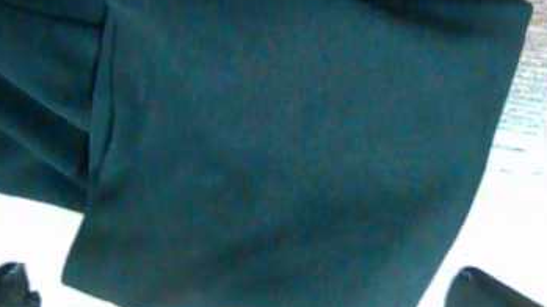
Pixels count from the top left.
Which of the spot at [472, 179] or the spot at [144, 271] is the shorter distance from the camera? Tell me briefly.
It looks like the spot at [472, 179] is nearer.
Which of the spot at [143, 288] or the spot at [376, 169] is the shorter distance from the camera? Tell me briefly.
It looks like the spot at [376, 169] is nearer.
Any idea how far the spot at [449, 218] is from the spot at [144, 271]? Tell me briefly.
approx 4.8 inches
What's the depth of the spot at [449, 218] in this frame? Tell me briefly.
Estimated at 7.5 inches.
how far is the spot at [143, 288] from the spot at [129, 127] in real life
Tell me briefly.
About 2.8 inches apart.
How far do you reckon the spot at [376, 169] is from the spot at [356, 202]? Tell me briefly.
Around 0.6 inches, point to point.
